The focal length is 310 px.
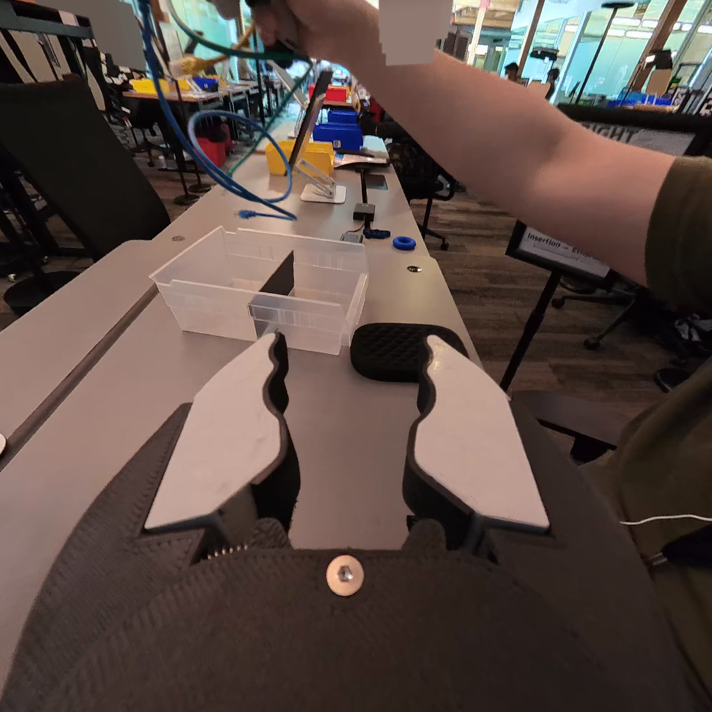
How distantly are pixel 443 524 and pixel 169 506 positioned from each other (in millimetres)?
57

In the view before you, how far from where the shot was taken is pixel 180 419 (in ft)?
0.277

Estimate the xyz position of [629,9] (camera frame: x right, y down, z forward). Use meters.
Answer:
(3.952, -5.007, 4.530)

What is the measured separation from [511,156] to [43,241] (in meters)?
2.798

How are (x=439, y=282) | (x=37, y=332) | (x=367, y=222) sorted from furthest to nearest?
(x=367, y=222) > (x=439, y=282) > (x=37, y=332)

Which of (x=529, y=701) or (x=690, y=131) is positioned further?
(x=690, y=131)

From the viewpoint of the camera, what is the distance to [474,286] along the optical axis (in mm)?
2131

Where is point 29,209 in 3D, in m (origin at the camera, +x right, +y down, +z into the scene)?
(-1.976, -0.891, 1.903)

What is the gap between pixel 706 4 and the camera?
170.85 inches

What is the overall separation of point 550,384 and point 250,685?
5.708ft

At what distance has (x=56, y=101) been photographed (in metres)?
0.801

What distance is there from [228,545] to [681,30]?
8.077 meters

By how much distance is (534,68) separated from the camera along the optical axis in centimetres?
439.8

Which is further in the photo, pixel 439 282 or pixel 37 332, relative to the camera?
pixel 439 282

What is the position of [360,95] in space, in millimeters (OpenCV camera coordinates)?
(59, -2732, 3281)

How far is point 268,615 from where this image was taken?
0.046 m

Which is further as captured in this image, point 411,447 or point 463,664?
point 411,447

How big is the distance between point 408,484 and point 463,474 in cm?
1.3

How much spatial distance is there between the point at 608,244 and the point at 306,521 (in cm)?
41.4

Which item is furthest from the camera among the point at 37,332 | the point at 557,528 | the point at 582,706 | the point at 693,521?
the point at 37,332

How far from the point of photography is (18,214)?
1848 millimetres

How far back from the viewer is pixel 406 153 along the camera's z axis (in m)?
1.920

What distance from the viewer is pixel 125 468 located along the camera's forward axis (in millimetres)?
71
